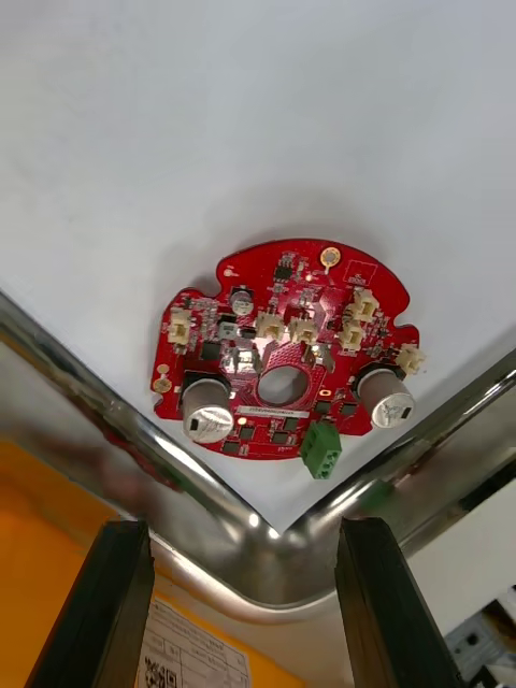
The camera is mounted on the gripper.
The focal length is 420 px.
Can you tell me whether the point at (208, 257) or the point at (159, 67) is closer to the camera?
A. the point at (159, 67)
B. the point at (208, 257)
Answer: A. the point at (159, 67)
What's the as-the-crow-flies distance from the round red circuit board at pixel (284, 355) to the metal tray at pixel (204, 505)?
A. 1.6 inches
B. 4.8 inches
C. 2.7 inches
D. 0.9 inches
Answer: C. 2.7 inches
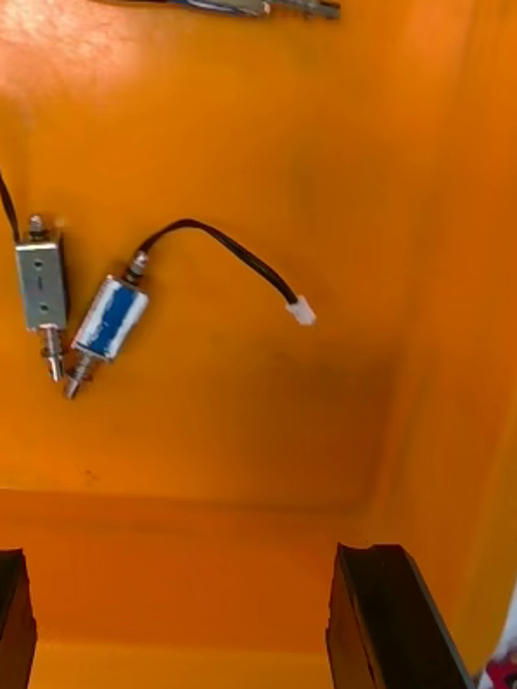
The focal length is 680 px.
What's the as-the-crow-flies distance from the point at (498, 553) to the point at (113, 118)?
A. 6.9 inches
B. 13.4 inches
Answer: A. 6.9 inches
